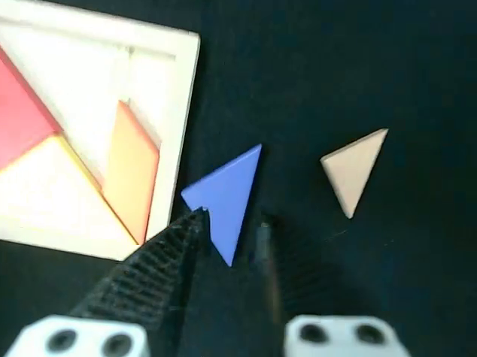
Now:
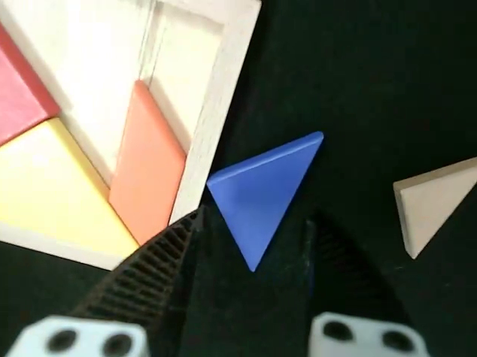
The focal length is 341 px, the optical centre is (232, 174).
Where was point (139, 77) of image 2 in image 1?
[121, 98]
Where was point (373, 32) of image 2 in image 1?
[281, 51]
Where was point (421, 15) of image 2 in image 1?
[312, 36]
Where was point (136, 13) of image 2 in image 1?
[116, 55]
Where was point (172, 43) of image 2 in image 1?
[142, 73]
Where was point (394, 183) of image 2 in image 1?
[321, 159]
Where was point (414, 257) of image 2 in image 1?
[350, 216]
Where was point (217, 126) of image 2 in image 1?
[180, 126]
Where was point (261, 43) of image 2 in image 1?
[205, 66]
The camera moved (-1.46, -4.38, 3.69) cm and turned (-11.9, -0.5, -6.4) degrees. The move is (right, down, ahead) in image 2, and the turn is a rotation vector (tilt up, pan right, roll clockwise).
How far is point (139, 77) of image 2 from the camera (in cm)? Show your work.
Match in image 1: (121, 98)
Lens distortion: small
Corrected for the turn = (121, 98) rotated by (11.9, 0.5, 6.4) degrees = (130, 6)
Shift in y = 6 - 77 = -71 px
Pixels from centre = 6 - 174 = -168 px
Depth = (focal length × move down - pixels from centre × move ahead) / shift = (341 × (-4.38) - (-168) × 3.69) / (-71) = (-1493.58 - (-619.92)) / (-71) = -873.66 / (-71) = 12.3 cm
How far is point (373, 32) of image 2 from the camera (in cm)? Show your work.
Match in image 1: (281, 51)
Lens distortion: small
Corrected for the turn = (281, 51) rotated by (11.9, 0.5, 6.4) degrees = (308, -30)
Shift in x = 308 - 373 = -65 px
Pixels from centre = 308 - 232 = 76 px
Depth = (focal length × move right - pixels from centre × move ahead) / shift = (341 × (-1.46) - 76 × 3.69) / (-65) = (-497.86 - 280.44) / (-65) = -778.3 / (-65) = 12.0 cm
